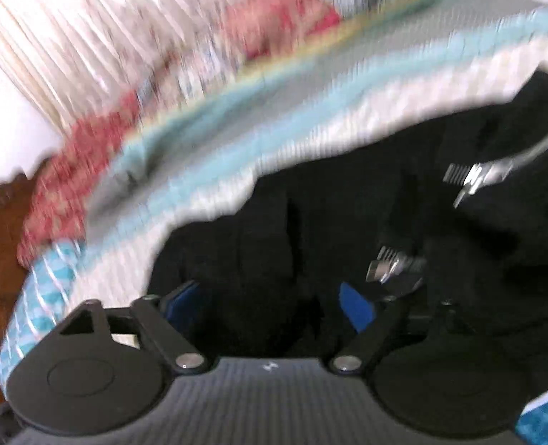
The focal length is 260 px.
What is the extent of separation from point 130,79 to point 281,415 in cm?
142.5

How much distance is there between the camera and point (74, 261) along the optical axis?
0.664 metres

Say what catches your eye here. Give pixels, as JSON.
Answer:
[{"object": "pale curtain", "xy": [60, 45]}, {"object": "pants", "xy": [310, 213]}]

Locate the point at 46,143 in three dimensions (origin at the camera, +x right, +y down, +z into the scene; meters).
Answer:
(-1.271, -0.442, 1.036)

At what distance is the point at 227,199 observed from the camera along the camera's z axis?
34.6 cm

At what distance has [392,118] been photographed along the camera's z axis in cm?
22.8

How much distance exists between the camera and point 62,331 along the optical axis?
58mm

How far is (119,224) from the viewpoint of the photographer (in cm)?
60.3

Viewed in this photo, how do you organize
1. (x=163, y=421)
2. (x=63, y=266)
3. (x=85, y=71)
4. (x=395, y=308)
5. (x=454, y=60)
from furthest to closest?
1. (x=85, y=71)
2. (x=63, y=266)
3. (x=454, y=60)
4. (x=395, y=308)
5. (x=163, y=421)

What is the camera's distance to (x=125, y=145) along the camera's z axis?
0.651 m

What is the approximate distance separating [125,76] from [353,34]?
1.152 m

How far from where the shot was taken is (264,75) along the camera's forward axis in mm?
454

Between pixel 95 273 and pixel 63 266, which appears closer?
pixel 95 273

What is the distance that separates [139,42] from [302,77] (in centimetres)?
100.9

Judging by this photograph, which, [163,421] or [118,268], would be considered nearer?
[163,421]

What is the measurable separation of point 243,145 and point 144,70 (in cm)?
101.2

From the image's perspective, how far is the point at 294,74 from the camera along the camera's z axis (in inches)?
17.22

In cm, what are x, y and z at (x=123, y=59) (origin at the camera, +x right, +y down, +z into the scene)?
(-72.3, -78.9, 95.4)
